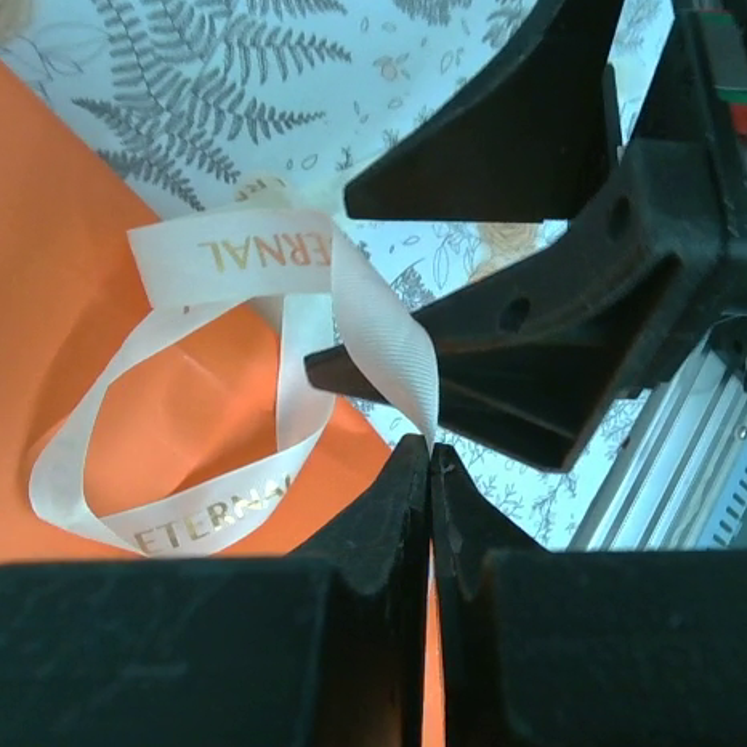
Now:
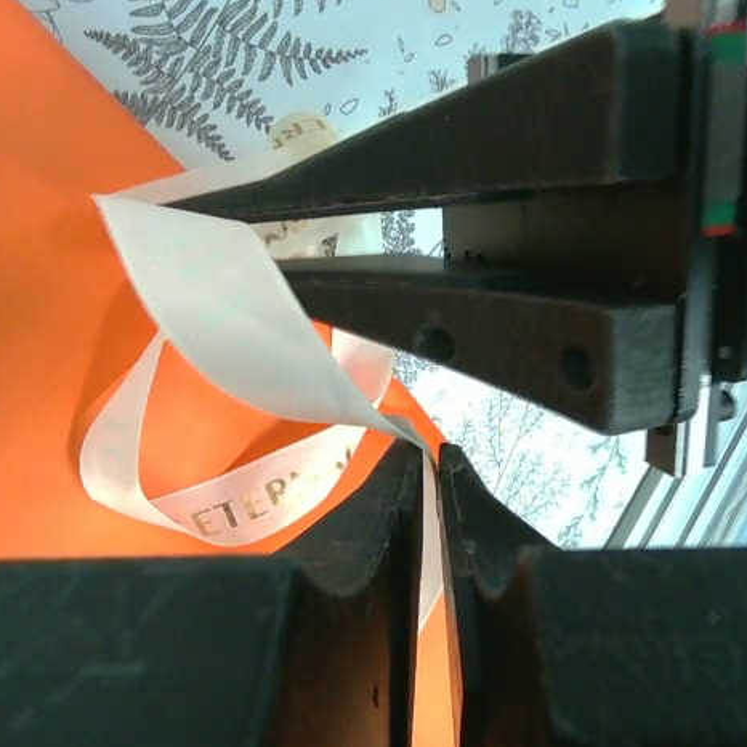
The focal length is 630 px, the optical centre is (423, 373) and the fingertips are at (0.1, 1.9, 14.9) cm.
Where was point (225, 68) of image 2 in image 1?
[197, 129]
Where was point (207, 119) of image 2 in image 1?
[180, 174]
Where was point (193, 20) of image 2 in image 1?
[169, 88]
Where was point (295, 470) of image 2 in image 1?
[237, 495]
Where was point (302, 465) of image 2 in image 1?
[243, 490]
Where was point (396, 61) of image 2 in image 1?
[352, 122]
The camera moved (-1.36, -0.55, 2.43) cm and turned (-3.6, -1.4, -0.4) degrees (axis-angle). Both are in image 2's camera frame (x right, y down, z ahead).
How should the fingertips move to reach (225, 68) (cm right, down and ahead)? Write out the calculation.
Same point in image 1: (197, 129)
Lens distortion: small
With the camera's turn undone = (197, 129) rotated by (3.6, 1.4, 0.4) degrees = (210, 83)
Parallax in x = 210 - 225 = -15 px
Pixels from centre = 210 - 423 = -213 px
Depth = (focal length * move right - pixels from centre * move ahead) / parallax = (630 * (-1.36) - (-213) * 2.43) / (-15) = (-856.8 - (-517.59)) / (-15) = -339.21 / (-15) = 22.6 cm
Right of the camera ≈ -7.2 cm
Down from the camera ≈ -11.1 cm
From the fingertips = (right, down, depth) - fingertips = (-7.2, -11.1, 22.6) - (0.1, 1.9, 14.9) = (-7.3, -13.0, 7.7) cm
Is that point where the fingertips would close? no
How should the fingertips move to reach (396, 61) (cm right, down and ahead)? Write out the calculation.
Same point in image 1: (352, 122)
Lens distortion: small
With the camera's turn undone = (352, 122) rotated by (3.6, 1.4, 0.4) degrees = (368, 75)
Parallax in x = 368 - 396 = -28 px
Pixels from centre = 368 - 423 = -55 px
Depth = (focal length * move right - pixels from centre * move ahead) / parallax = (630 * (-1.36) - (-55) * 2.43) / (-28) = (-856.8 - (-133.65)) / (-28) = -723.15 / (-28) = 25.8 cm
Right of the camera = (x - centre x) * depth / focal length = (396 - 423) * 25.8 / 630 = -1.1 cm
Down from the camera = (y - centre y) * depth / focal length = (61 - 373) * 25.8 / 630 = -12.8 cm
From the fingertips = (right, down, depth) - fingertips = (-1.1, -12.8, 25.8) - (0.1, 1.9, 14.9) = (-1.2, -14.7, 10.9) cm
Is that point where the fingertips would close? no
